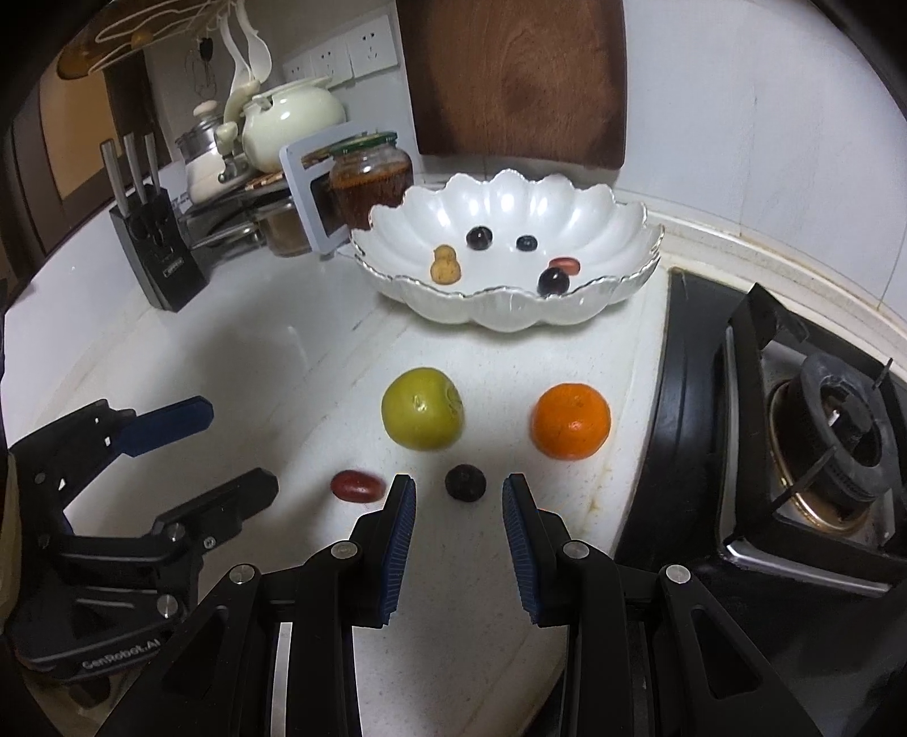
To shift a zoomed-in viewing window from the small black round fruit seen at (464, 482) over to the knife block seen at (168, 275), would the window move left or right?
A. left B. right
A

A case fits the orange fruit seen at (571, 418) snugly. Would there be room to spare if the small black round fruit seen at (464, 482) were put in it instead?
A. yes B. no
A

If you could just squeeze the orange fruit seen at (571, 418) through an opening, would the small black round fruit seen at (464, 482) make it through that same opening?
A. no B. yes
B

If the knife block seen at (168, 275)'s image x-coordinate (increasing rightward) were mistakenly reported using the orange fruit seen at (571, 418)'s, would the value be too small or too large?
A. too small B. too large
B

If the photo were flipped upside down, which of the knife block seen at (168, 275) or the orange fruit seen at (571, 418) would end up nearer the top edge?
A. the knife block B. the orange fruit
B

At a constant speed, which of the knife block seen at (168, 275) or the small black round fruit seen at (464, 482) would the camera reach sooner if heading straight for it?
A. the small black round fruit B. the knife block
A

